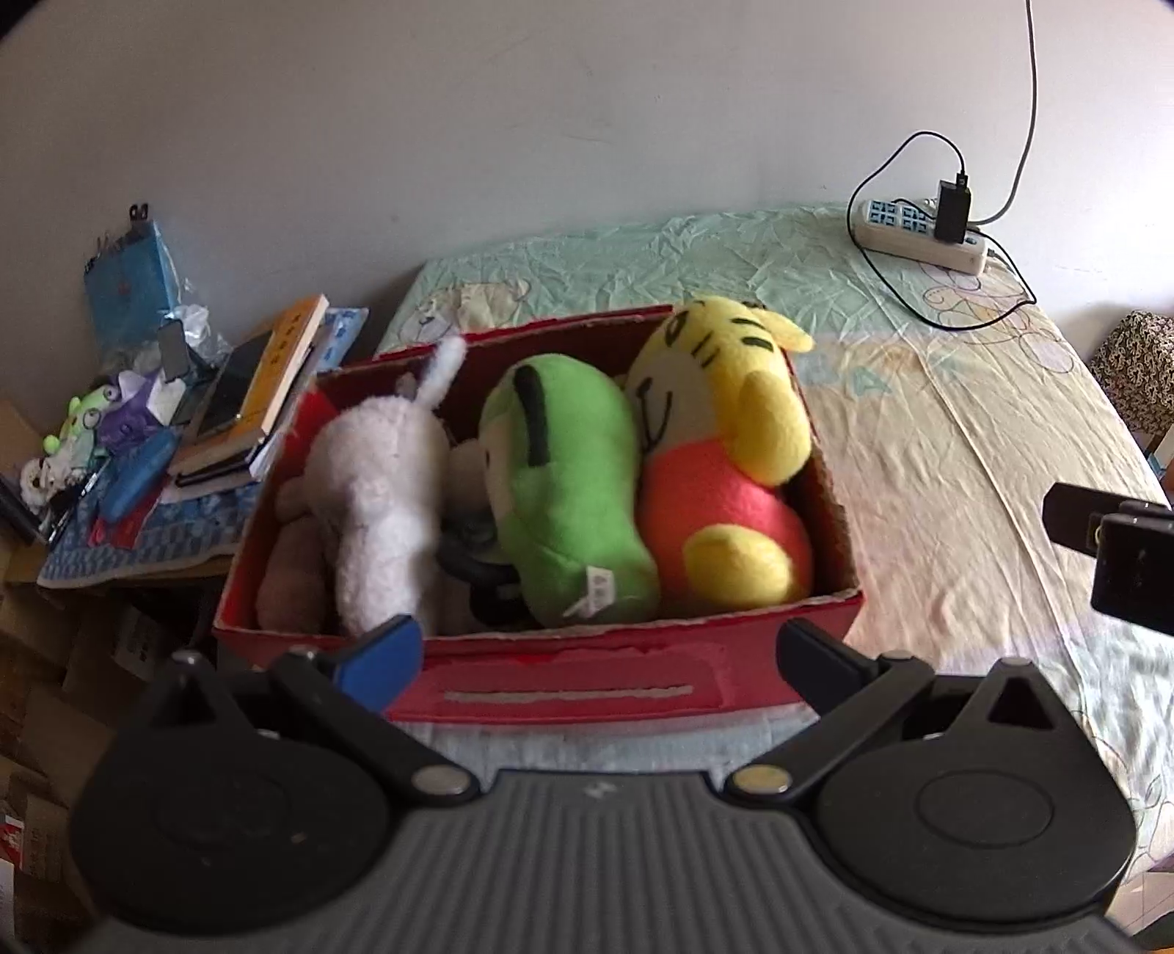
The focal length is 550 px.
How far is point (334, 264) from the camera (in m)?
0.689
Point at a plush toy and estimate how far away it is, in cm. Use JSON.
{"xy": [723, 425], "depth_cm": 22.6}
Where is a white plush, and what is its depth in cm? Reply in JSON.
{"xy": [356, 448], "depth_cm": 22.0}
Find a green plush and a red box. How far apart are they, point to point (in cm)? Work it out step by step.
Green plush: at (560, 442), depth ≈ 21.5 cm
Red box: at (715, 664), depth ≈ 21.4 cm
Offset across the image ≈ 11.0 cm
Depth offset = 21.5 − 21.4 = 0.1 cm
Distance = √(offset across the image² + depth offset²) = √(11.0² + 0.1²) = 11.0 cm
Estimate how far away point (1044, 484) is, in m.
0.324
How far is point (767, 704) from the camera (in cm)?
27.2
